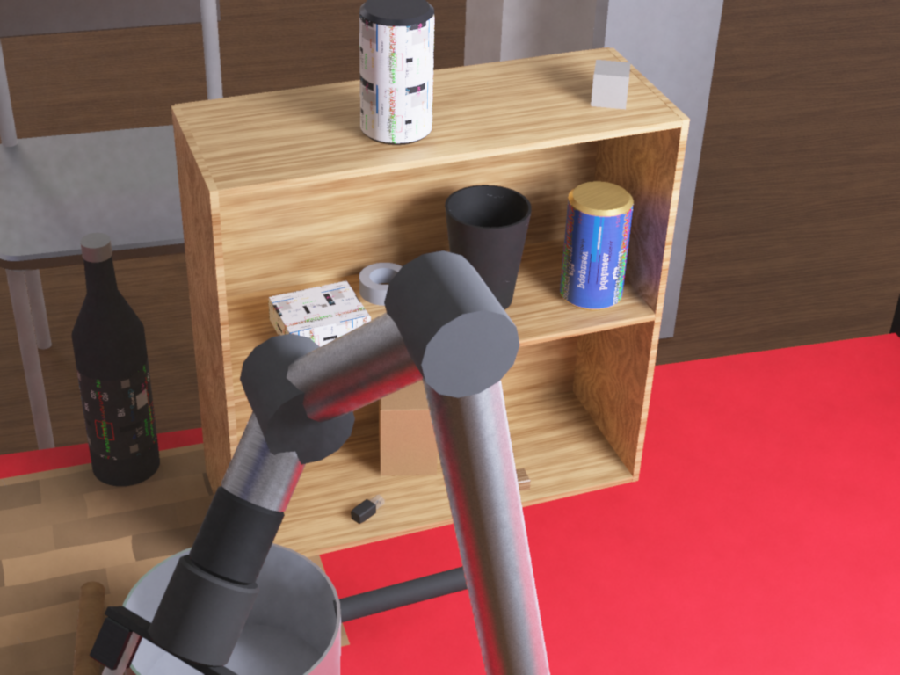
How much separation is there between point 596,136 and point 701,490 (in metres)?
0.485

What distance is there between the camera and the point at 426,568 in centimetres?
150.0

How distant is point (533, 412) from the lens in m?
1.705

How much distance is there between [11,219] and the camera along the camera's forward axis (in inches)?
94.06

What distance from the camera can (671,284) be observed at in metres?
2.870

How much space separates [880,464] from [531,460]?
16.17 inches

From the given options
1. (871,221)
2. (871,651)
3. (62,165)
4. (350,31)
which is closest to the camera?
(871,651)

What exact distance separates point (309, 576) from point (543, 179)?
1.650ft

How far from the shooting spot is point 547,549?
1528 millimetres

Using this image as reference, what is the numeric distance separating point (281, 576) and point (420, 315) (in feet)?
2.146

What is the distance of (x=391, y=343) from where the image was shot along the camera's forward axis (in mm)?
816

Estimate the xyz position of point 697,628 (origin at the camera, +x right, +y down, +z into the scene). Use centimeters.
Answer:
(25.2, 29.7, 144.1)

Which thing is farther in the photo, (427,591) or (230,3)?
(230,3)

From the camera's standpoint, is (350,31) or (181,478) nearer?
(181,478)

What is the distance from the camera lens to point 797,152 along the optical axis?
11.932 feet

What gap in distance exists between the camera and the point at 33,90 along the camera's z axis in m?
3.798

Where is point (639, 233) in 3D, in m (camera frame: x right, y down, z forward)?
(0.199, -0.109, 1.484)
